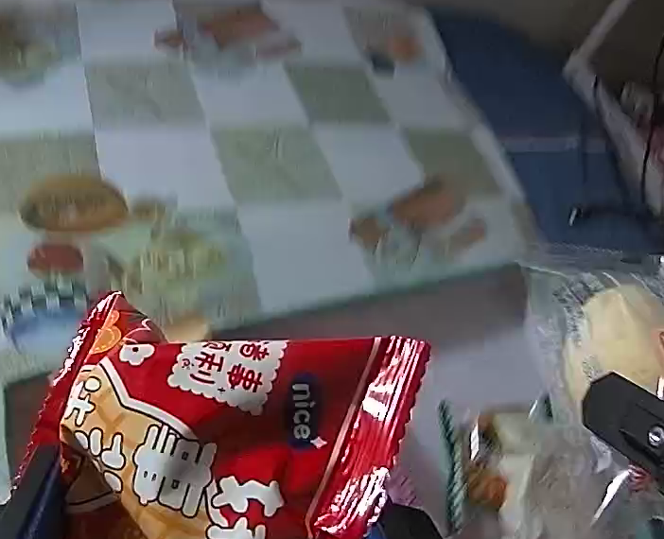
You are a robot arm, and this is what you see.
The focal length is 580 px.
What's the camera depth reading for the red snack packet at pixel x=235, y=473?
approx. 9.6cm
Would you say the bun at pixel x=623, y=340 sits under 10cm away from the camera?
no
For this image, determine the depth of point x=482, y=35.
approx. 52.6cm
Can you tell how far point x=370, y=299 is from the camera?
approx. 27.7cm
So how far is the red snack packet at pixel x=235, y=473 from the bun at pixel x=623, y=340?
approx. 13.1cm
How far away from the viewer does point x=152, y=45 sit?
approx. 34.7cm
